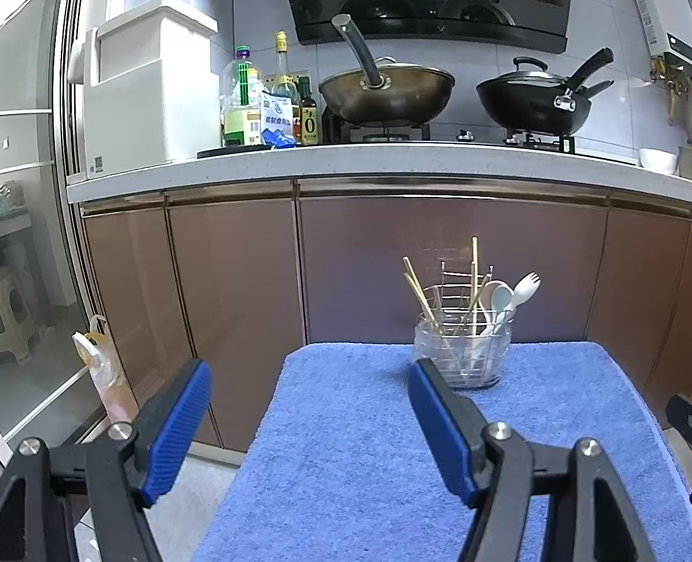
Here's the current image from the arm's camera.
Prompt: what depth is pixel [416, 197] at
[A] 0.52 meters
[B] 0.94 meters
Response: [A]

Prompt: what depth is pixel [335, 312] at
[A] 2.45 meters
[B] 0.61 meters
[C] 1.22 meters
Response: [B]

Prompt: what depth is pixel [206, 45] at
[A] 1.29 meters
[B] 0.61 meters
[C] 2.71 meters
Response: [B]

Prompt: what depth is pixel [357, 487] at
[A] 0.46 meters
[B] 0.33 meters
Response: [B]

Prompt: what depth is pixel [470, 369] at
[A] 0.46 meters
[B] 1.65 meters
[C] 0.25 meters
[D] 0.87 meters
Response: [A]

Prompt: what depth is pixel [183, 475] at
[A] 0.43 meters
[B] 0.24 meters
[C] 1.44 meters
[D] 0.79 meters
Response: [D]

